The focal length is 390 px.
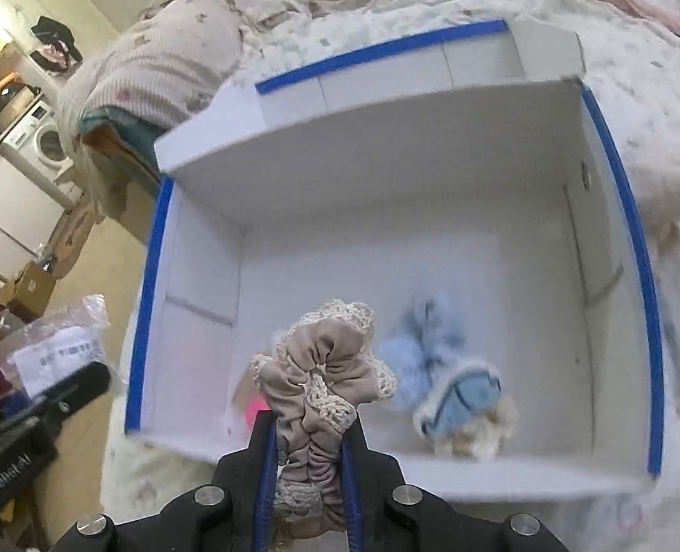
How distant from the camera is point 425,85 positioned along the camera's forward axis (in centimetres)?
41.3

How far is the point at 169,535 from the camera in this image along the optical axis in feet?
0.179

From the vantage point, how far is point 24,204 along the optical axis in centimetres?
196.0

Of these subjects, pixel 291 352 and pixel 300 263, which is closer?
pixel 291 352

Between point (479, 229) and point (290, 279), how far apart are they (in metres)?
0.179

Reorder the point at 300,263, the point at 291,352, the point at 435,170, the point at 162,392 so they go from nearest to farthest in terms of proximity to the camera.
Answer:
the point at 291,352
the point at 162,392
the point at 435,170
the point at 300,263

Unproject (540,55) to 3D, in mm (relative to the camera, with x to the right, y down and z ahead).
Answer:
(182, -204, 271)

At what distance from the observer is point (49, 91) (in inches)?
84.00

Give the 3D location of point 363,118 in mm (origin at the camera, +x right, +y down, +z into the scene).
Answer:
(18, -109, 250)

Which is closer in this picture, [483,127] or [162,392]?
[483,127]

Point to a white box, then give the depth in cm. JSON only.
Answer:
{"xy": [404, 193], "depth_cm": 33.1}

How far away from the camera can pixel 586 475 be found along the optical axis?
15.4cm

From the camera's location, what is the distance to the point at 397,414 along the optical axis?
0.280 metres

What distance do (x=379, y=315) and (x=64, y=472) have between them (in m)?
1.426

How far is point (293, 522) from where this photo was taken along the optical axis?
0.096 meters

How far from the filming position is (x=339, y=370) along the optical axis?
113 mm

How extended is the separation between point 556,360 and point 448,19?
68.4 cm

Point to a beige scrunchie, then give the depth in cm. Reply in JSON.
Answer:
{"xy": [323, 380], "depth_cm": 11.0}

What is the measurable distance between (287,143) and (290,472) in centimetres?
23.8
